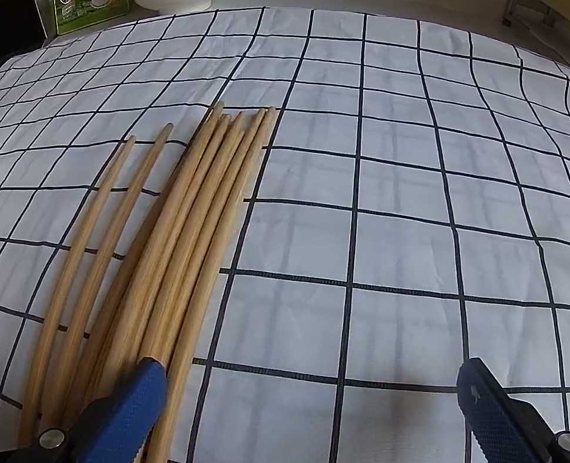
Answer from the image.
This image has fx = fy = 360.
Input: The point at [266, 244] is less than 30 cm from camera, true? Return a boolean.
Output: True
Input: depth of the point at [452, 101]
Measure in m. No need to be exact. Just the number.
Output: 0.23
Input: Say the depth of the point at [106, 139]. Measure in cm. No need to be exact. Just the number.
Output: 21
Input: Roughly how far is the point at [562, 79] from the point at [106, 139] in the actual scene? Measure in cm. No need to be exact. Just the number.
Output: 37
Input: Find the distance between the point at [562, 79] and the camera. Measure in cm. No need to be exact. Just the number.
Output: 23
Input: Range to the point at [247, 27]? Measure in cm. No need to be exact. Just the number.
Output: 29
